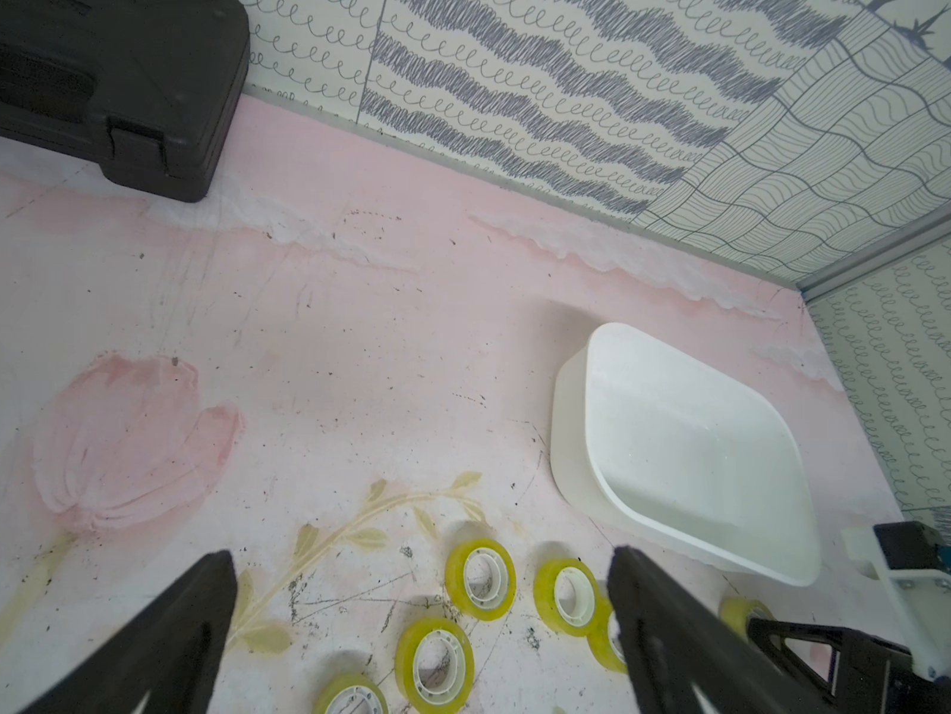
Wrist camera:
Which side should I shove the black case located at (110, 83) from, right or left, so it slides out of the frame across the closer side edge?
right
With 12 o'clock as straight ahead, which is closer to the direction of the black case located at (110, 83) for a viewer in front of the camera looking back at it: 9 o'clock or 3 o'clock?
3 o'clock
